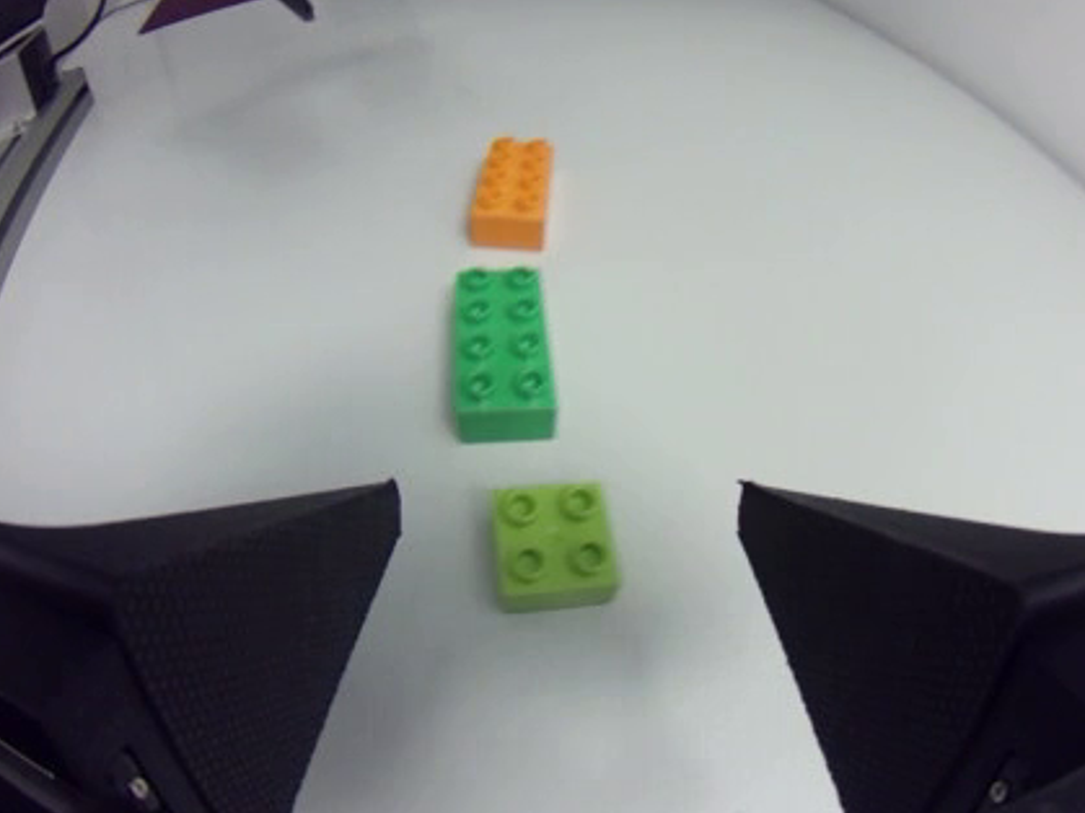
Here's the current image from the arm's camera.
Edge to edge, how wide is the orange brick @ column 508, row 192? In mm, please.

Best guess: 32 millimetres.

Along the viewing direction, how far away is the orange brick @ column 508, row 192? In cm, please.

Roughly 25.1 centimetres from the viewpoint.

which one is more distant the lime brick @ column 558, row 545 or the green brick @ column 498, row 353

The green brick sits farther back.

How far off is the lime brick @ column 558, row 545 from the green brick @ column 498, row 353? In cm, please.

I get 6.8 centimetres.

